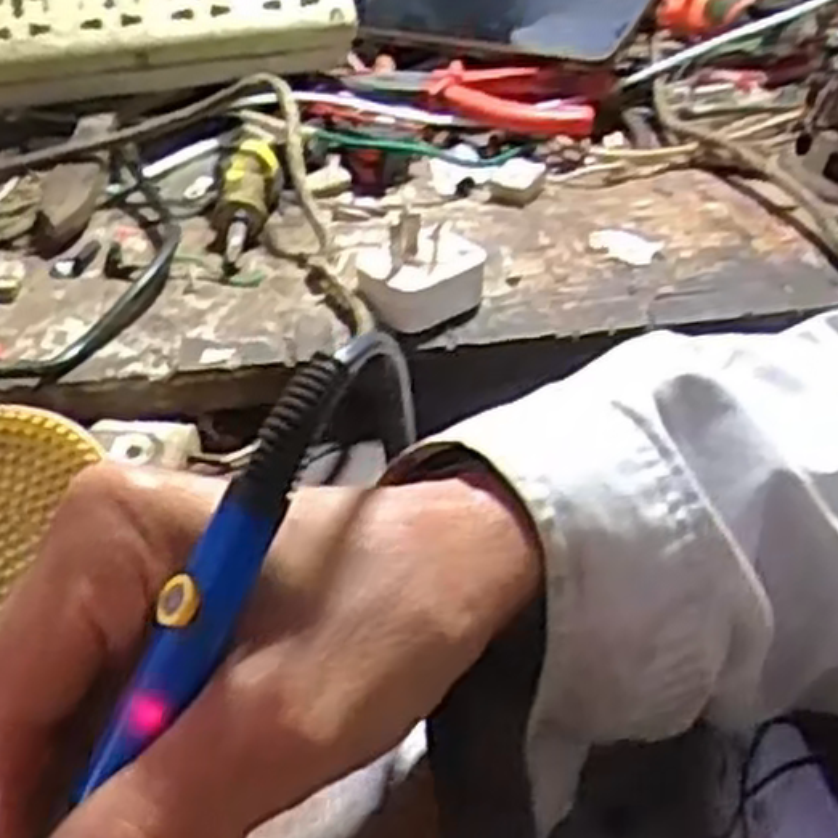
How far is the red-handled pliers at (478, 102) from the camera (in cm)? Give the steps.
Edge pixels: (346, 80), (604, 98)
True span across the line of sight ~ 13.9 cm
Span in pixels = sqrt((604 - 346)**2 + (98 - 80)**2) = 259 px
Focal length ~ 1220 px
Depth = focal length * true span / span in pixels = 1220 * 13.9 / 259 = 65.5 cm
